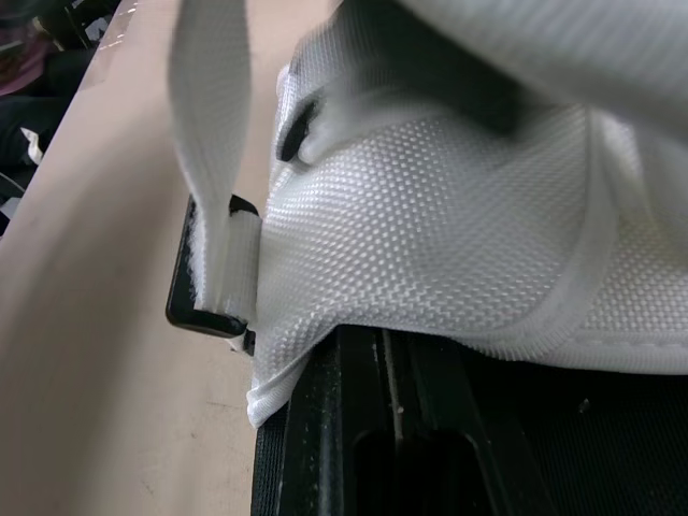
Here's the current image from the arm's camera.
Of the surface at (x=59, y=210) and the surface at (x=450, y=254), the more distant from the viewpoint is the surface at (x=59, y=210).
The surface at (x=435, y=190) sits 7 cm from the camera.
The estimated distance from the surface at (x=435, y=190) to the surface at (x=102, y=370) is 13 cm.
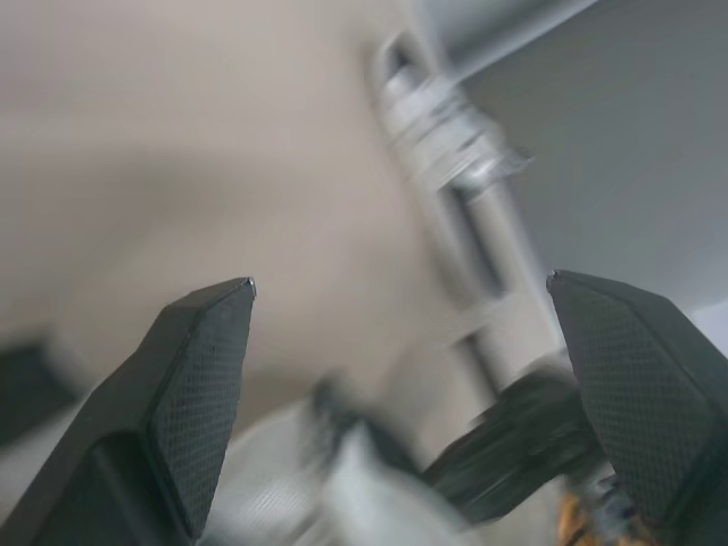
Of the surface at (x=455, y=241) and the surface at (x=559, y=308), the more distant from the viewpoint is the surface at (x=455, y=241).
The surface at (x=509, y=429) sits 22 cm from the camera.
The estimated distance from the surface at (x=191, y=455) to the surface at (x=509, y=429) is 18 cm.
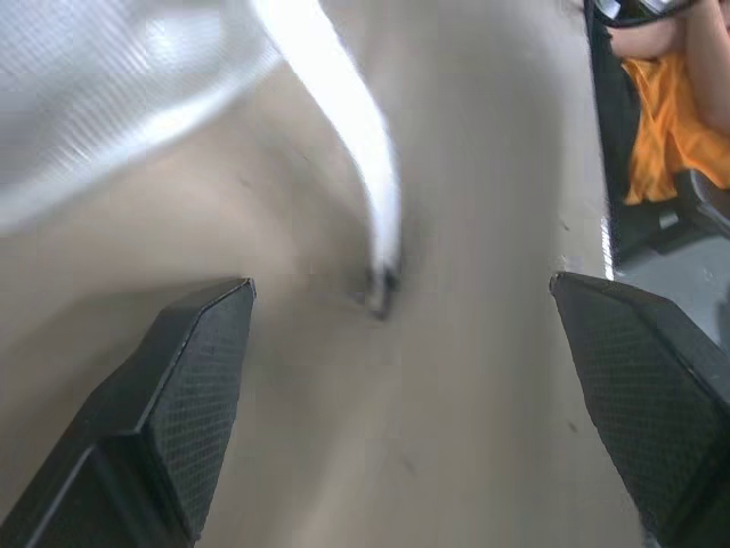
The surface at (x=258, y=301) sits 10 cm from the camera.
The estimated distance from the surface at (x=258, y=301) to the surface at (x=104, y=283) is 3 cm.
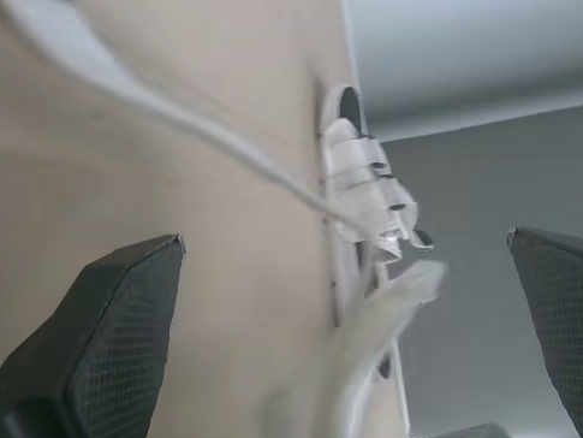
The surface at (x=84, y=361) sits 6 cm from the camera.
The estimated distance from the surface at (x=176, y=243) to the surface at (x=84, y=361) is 4 cm.
